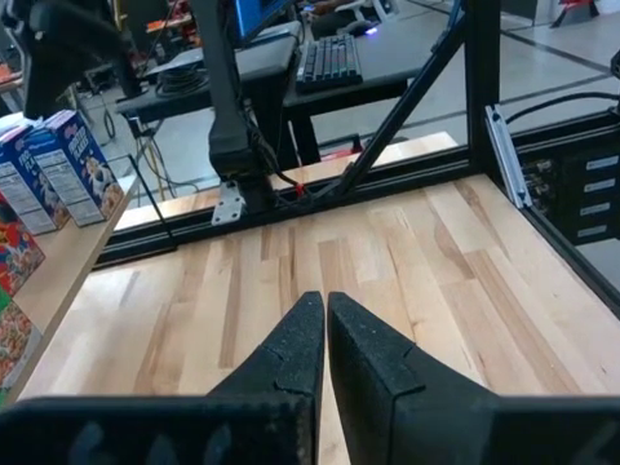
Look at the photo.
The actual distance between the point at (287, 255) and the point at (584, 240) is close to 51.5 cm.
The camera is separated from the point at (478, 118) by 62.1 cm.
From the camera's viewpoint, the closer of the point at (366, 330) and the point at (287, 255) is the point at (366, 330).
